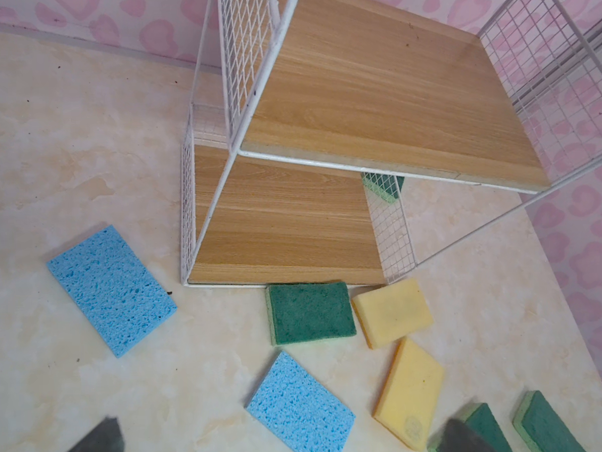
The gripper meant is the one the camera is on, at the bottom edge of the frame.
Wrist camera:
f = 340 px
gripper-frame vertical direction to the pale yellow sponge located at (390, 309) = Down
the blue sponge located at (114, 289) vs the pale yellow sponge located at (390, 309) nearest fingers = The blue sponge
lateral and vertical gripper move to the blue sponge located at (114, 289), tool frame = Left by 17.9 cm; down by 12.0 cm
